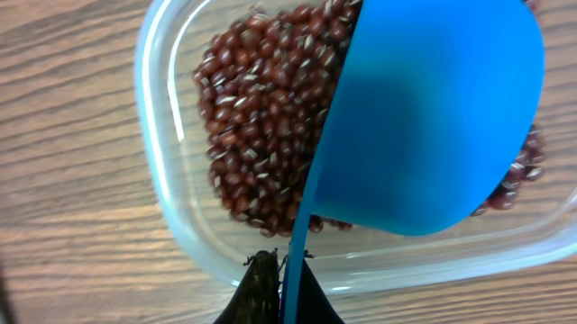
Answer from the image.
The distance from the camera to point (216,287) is 18.2 cm.
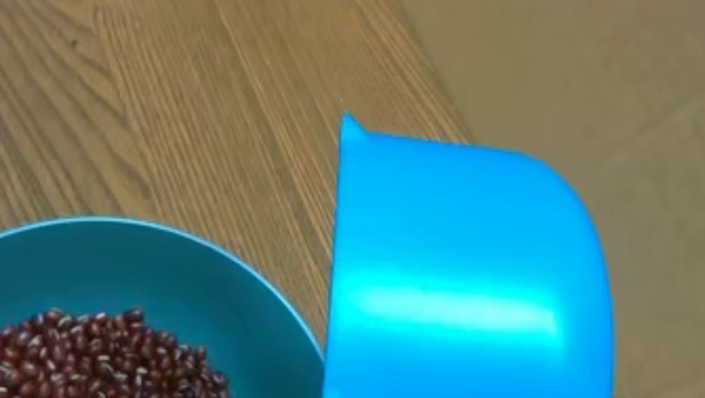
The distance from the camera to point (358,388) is 9.3 cm.
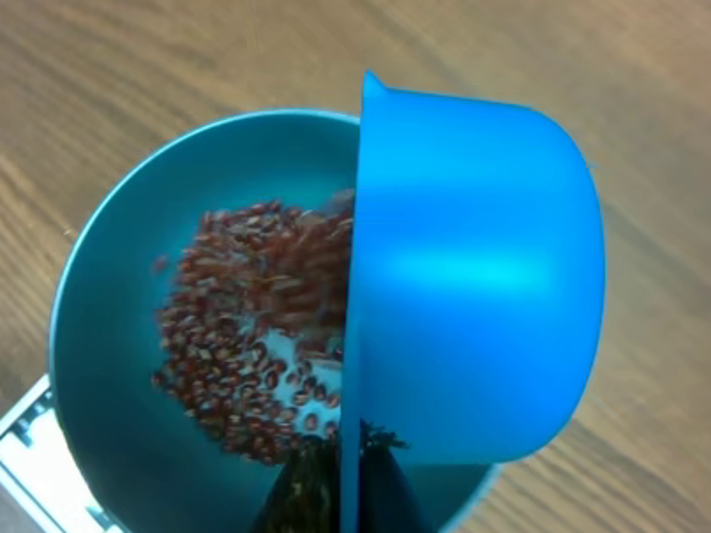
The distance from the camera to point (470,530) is 29.4 cm.
